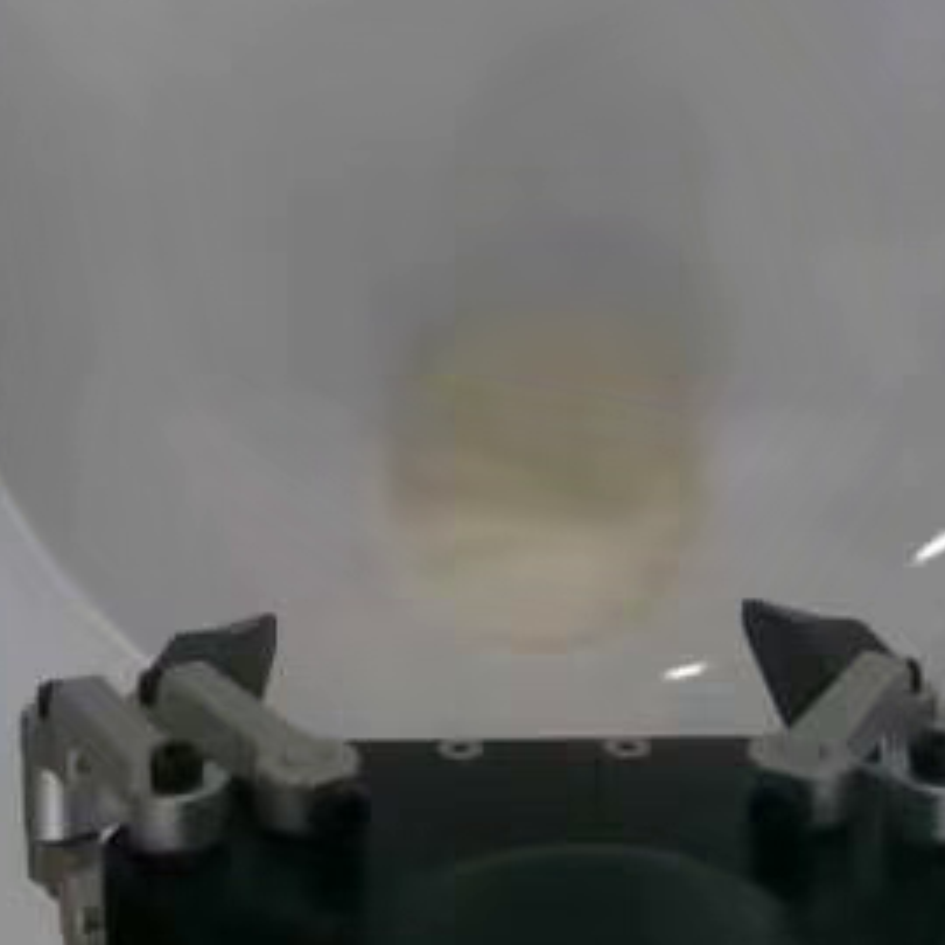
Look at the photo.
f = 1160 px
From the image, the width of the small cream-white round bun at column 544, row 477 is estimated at 8.3cm.
